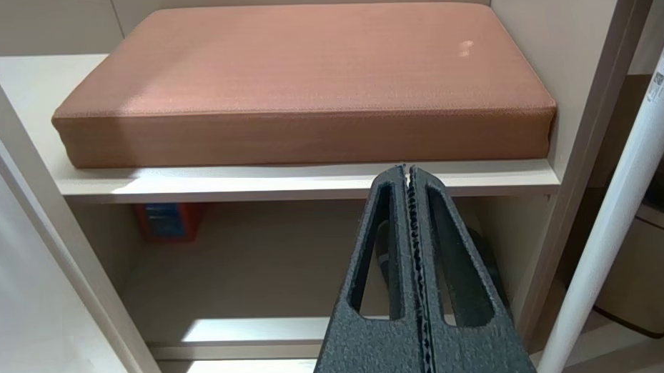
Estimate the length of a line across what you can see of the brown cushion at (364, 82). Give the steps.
Physical size ≈ 67.0 cm
Opposite edges: (76, 89), (538, 79)
Apparent size = √((538 − 76)² + (89 − 79)²) = 462 px
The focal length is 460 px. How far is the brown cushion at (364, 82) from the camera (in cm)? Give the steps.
Distance = focal length × physical size / apparent size = 460 × 67.0 / 462 = 66.7 cm
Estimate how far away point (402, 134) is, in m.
0.629
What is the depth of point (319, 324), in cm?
88.5
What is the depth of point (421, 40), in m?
0.768
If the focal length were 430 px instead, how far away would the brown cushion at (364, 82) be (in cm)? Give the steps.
Distance = focal length × physical size / apparent size = 430 × 67.0 / 462 = 62.4 cm
